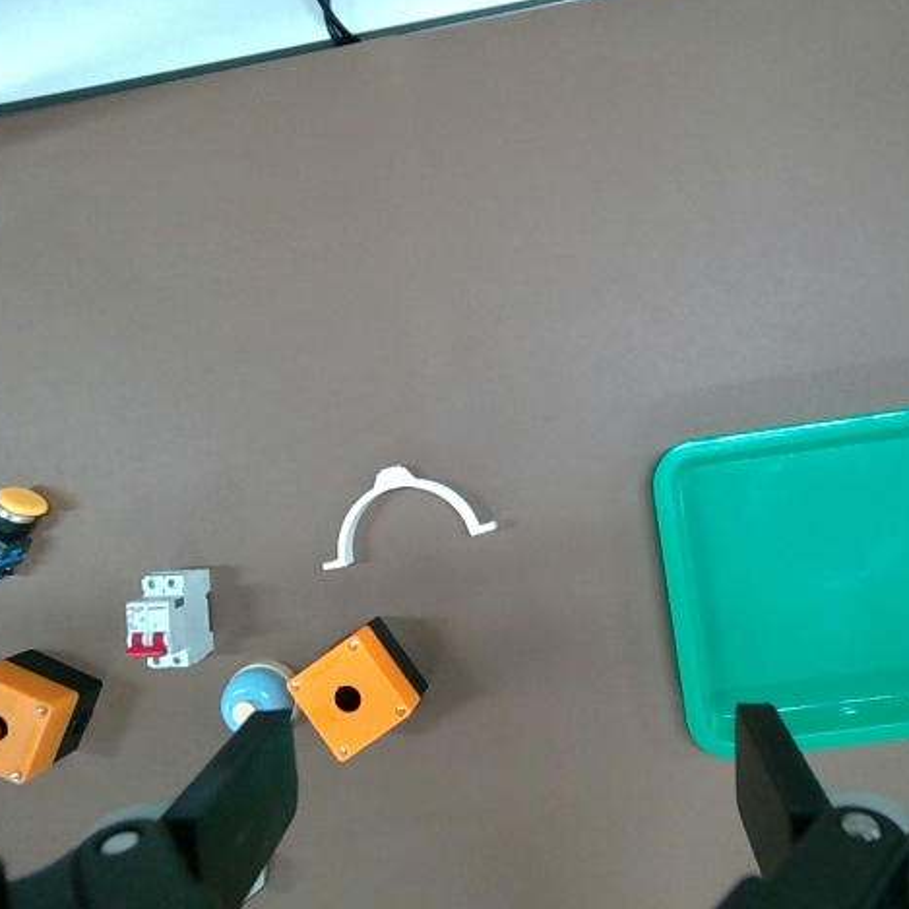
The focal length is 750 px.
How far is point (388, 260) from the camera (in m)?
0.645
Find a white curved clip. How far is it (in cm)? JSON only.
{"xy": [394, 477], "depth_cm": 63.4}
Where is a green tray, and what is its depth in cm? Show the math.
Location: (877, 570)
Edges: (856, 416), (902, 737)
Span in the image = sqrt((902 - 856)**2 + (737 - 416)**2) = 324 px
Real span ~ 26.3 cm
Distance = focal length * real span / span in the image = 750 * 26.3 / 324 = 60.9 cm
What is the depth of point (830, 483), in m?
0.626
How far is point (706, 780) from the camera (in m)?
0.640
